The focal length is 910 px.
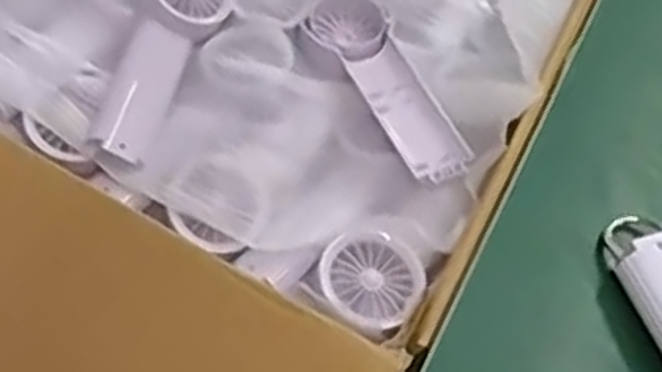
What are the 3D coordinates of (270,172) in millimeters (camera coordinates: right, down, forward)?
(-40, -9, 590)

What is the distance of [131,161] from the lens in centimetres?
56.4

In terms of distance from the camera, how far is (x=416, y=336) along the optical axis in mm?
472

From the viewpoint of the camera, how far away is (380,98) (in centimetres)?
60.1

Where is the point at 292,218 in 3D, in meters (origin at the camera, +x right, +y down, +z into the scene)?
(-0.025, 0.020, 0.571)

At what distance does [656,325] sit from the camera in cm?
44.9

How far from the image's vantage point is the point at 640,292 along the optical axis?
45.6cm

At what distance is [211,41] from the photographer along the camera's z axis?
0.63 meters

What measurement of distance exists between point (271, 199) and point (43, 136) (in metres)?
0.15

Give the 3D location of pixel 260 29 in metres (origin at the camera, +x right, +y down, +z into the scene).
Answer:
(-0.050, -0.110, 0.637)

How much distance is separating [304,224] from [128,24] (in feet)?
0.62

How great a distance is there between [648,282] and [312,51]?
0.28 m

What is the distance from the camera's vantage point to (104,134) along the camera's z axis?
0.56 m

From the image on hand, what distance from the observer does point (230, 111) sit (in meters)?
0.61

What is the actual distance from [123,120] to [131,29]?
78 mm

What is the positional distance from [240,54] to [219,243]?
145mm

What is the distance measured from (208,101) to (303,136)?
0.224ft

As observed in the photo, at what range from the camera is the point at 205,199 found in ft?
1.86
